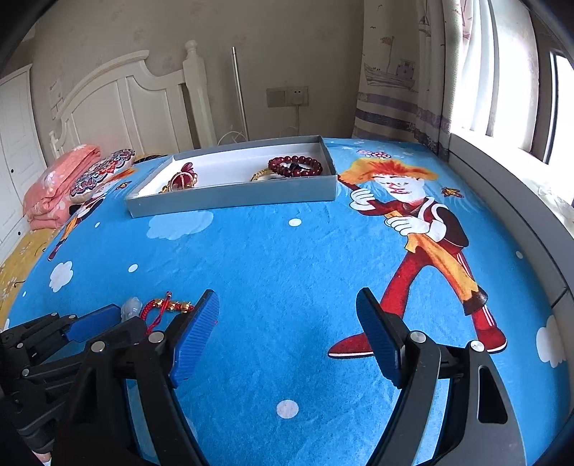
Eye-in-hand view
1. Roughly how much farther back than pixel 308,327 is pixel 280,65 in cm?
56.5
2. Which object lies further away from the lens, pixel 134,168 or pixel 438,89?
pixel 134,168
3. Relative to pixel 192,383, how far back does pixel 170,141 sit in cm?
79.5
4. What depth would a depth sensor at the camera report for pixel 474,214 in cm?
21.3
5. How far is pixel 474,214 from pixel 280,65 in cm?
87.6
6. I need the actual distance from pixel 308,327 to pixel 438,89, not the on-screen one. I need it in cm.
46.8
